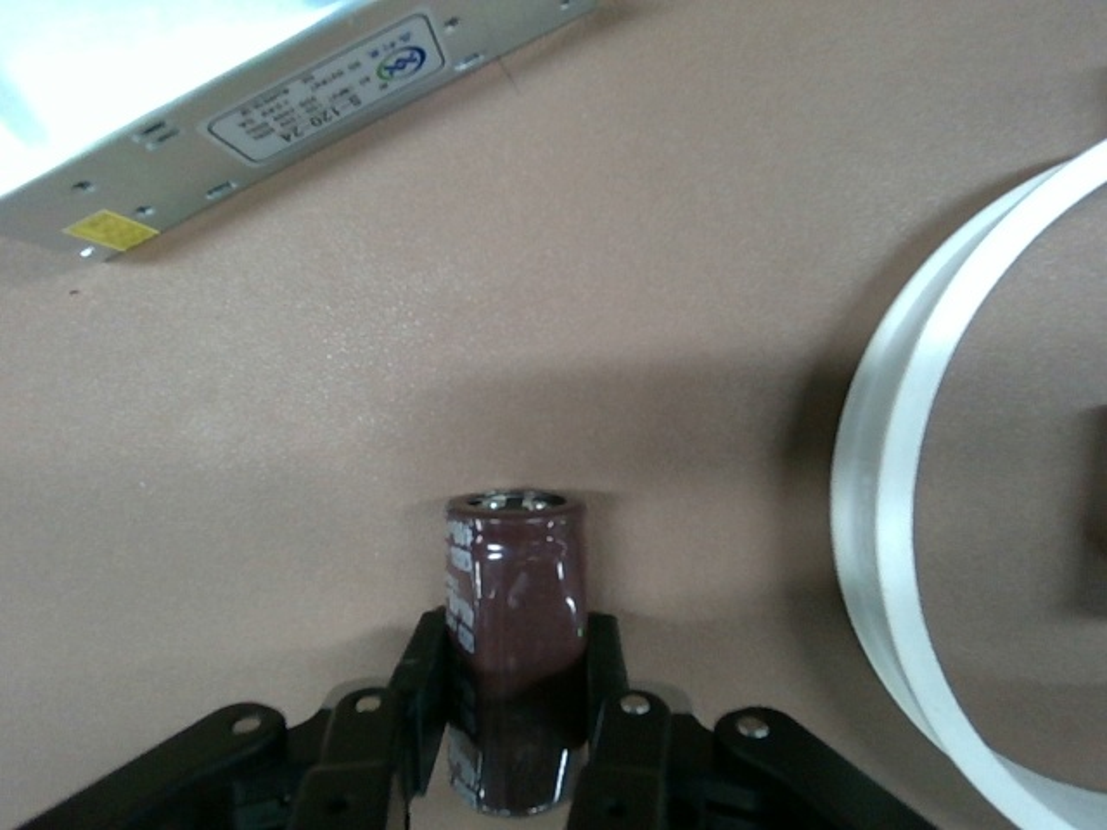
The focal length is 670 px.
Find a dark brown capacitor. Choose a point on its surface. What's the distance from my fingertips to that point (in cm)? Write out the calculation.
Where the fingertips would meet: pixel (516, 675), depth ≈ 16.4 cm
Dark brown capacitor: pixel (516, 606), depth ≈ 13.5 cm
Forward = object depth − fingertip depth = 13.5 − 16.4 = -2.9 cm
Right of the fingertips ≈ 0.2 cm
Down from the fingertips ≈ -2.5 cm
Distance = √(forward² + right² + down²) = √((-2.9)² + 0.2² + (-2.5)²) = 3.8 cm
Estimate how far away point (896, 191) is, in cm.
15.2
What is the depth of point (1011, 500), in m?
0.156
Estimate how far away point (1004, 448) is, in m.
0.155
